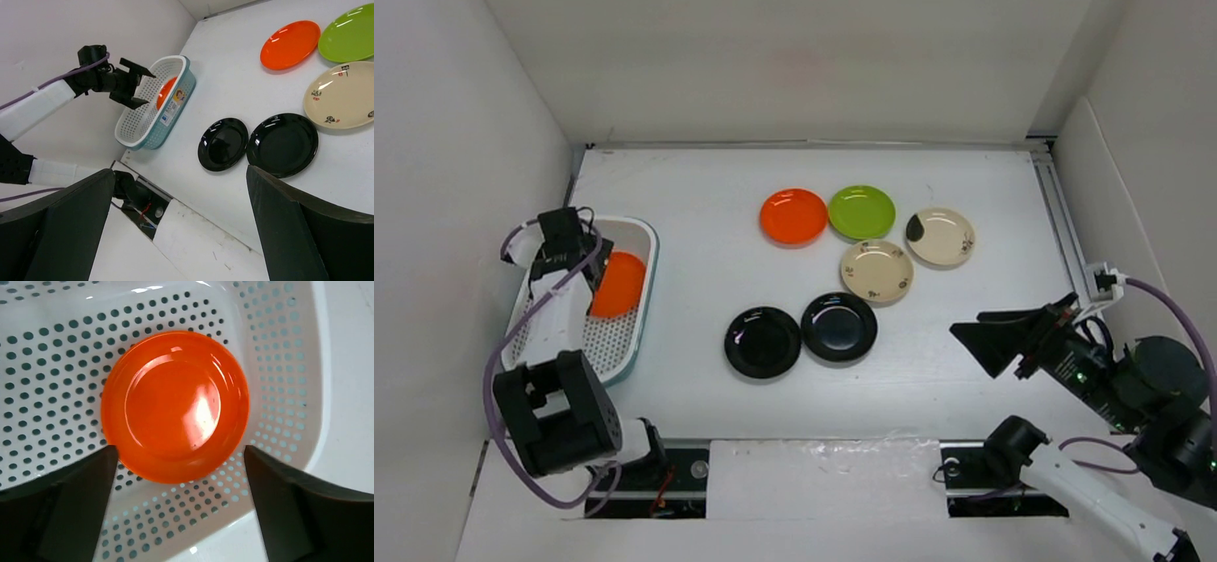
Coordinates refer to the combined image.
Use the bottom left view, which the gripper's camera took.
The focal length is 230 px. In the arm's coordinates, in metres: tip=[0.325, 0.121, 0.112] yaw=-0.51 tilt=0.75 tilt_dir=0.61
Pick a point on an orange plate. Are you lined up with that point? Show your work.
Orange plate: pixel (175, 406)
Where the gripper would land if lowered vertically: (153, 425)
Gap right in the image: about 0.022 m
Gap up in the image: about 0.017 m
Image right, in the arm's axes = (cos(yaw), sin(yaw)) = (cos(-0.51), sin(-0.51)) = (0.873, -0.488)
Image up, in the arm's axes = (-sin(yaw), cos(yaw)) = (0.488, 0.873)
Move = gap right * image right + gap up * image up = 0.022 * (0.873, -0.488) + 0.017 * (0.488, 0.873) = (0.028, 0.004) m
Target = tip + move = (0.325, 0.121) + (0.028, 0.004) = (0.353, 0.125) m
Distance to move = sqrt(0.028^2 + 0.004^2) = 0.028 m
Lined up (within 0.02 m)? 0.028 >= 0.02, so no
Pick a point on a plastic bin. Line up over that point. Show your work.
Plastic bin: pixel (280, 368)
Where the gripper would land if lowered vertically: (153, 425)
Gap right in the image: about 0.124 m
Gap up in the image: about 0.051 m
Image right, in the arm's axes = (cos(yaw), sin(yaw)) = (cos(-0.51), sin(-0.51)) = (0.873, -0.488)
Image up, in the arm's axes = (-sin(yaw), cos(yaw)) = (0.488, 0.873)
Move = gap right * image right + gap up * image up = 0.124 * (0.873, -0.488) + 0.051 * (0.488, 0.873) = (0.133, -0.016) m
Target = tip + move = (0.325, 0.121) + (0.133, -0.016) = (0.458, 0.105) m
Distance to move = sqrt(0.133^2 + (-0.016)^2) = 0.134 m
Already lined up (within 0.02 m)? 0.134 >= 0.02, so no
